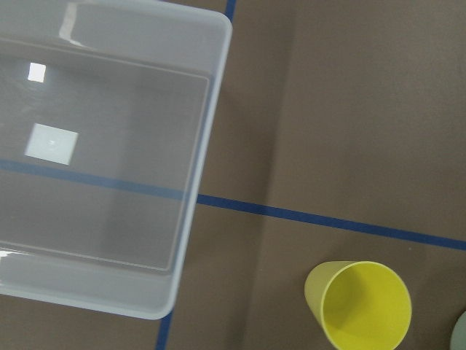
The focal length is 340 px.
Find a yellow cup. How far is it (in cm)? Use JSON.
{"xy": [358, 300], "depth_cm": 34.8}
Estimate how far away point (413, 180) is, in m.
0.374
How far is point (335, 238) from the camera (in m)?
0.360
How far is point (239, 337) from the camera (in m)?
0.342
